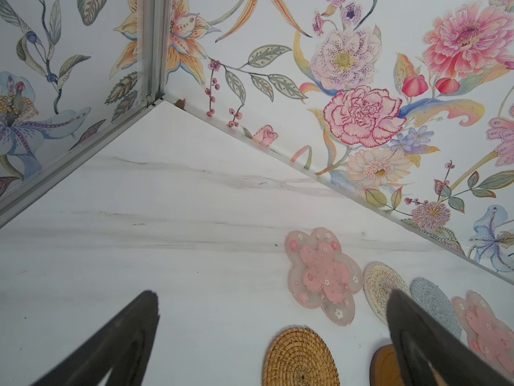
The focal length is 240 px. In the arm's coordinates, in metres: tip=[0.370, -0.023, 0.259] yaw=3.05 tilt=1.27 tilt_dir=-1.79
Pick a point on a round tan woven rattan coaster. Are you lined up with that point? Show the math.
Round tan woven rattan coaster: pixel (298, 361)
Where the gripper would land if it went straight down: (186, 381)
Gap right in the image ≈ 0.137 m
Gap up in the image ≈ 0.022 m
Image right, in the arm's axes = (cos(yaw), sin(yaw)) = (cos(3.05), sin(3.05)) = (-0.996, 0.091)
Image up, in the arm's axes = (-sin(yaw), cos(yaw)) = (-0.091, -0.996)
Move = gap right · image right + gap up · image up = 0.137 · (-0.996, 0.091) + 0.022 · (-0.091, -0.996) = (-0.138, -0.009) m
New position = tip + move = (0.370, -0.023) + (-0.138, -0.009) = (0.232, -0.032) m
Distance to move = √((-0.138)² + (-0.009)²) = 0.138 m
Lined up (within 0.02 m)? 0.138 ≥ 0.02, so no
